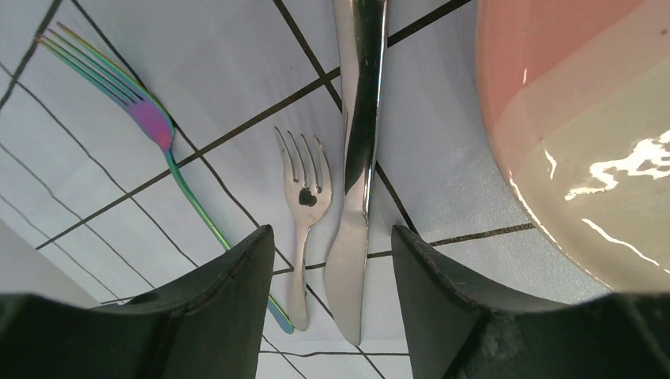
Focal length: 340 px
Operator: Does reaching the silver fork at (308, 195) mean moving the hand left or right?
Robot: left
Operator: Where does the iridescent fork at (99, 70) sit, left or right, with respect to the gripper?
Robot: left
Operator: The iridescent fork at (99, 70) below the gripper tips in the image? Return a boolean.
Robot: false
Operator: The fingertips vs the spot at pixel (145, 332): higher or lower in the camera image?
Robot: higher
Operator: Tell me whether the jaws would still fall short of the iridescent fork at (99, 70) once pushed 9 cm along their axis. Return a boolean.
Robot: false
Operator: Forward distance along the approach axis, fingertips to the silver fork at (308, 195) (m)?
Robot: approx. 0.017 m
